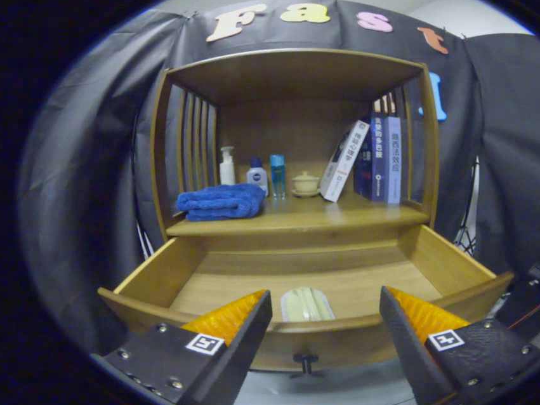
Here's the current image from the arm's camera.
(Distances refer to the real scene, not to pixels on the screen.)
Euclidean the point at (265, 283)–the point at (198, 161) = 40.0 cm
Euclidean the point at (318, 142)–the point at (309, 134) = 4.2 cm
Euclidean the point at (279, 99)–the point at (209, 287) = 65.7 cm
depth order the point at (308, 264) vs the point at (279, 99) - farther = The point at (279, 99)
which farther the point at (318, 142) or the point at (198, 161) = The point at (318, 142)
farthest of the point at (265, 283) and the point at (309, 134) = The point at (309, 134)
